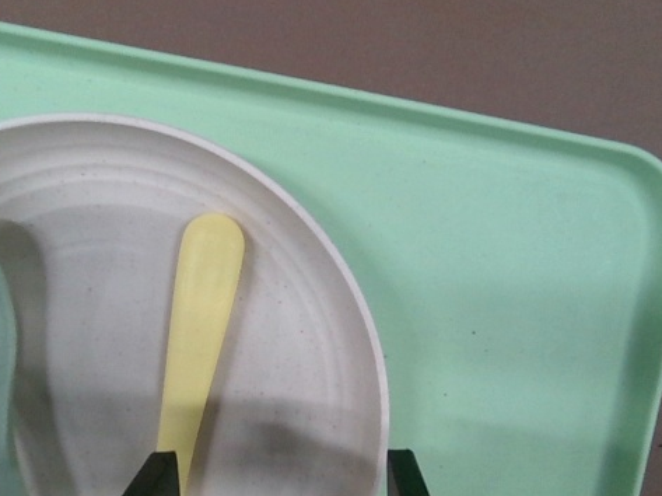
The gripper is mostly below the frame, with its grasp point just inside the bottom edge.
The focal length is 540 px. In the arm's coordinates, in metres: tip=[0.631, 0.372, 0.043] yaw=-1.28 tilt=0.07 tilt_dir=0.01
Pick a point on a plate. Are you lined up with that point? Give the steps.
Plate: at (303, 401)
Going straight down, the gripper lands at: (286, 435)
Gap right in the image ≈ 0.007 m
Gap up in the image ≈ 0.012 m
Image right, in the arm's axes = (cos(yaw), sin(yaw)) = (cos(-1.28), sin(-1.28)) = (0.287, -0.958)
Image up, in the arm's axes = (-sin(yaw), cos(yaw)) = (0.958, 0.287)
Move = gap right × image right + gap up × image up = 0.007 × (0.287, -0.958) + 0.012 × (0.958, 0.287) = (0.014, -0.003) m
Target = tip + move = (0.631, 0.372) + (0.014, -0.003) = (0.645, 0.369) m
Length of the move = √(0.014² + (-0.003)²) = 0.014 m
Lined up (within 0.02 m)? 0.014 < 0.02, so yes
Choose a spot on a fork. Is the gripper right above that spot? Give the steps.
Fork: at (196, 357)
Going straight down, the gripper lands at: (286, 435)
Gap right in the image ≈ -0.029 m
Gap up in the image ≈ 0.031 m
Image right, in the arm's axes = (cos(yaw), sin(yaw)) = (cos(-1.28), sin(-1.28)) = (0.287, -0.958)
Image up, in the arm's axes = (-sin(yaw), cos(yaw)) = (0.958, 0.287)
Move = gap right × image right + gap up × image up = -0.029 × (0.287, -0.958) + 0.031 × (0.958, 0.287) = (0.021, 0.037) m
Target = tip + move = (0.631, 0.372) + (0.021, 0.037) = (0.652, 0.409) m
Length of the move = √(0.021² + 0.037²) = 0.043 m
Lined up (within 0.02 m)? 0.043 ≥ 0.02, so no
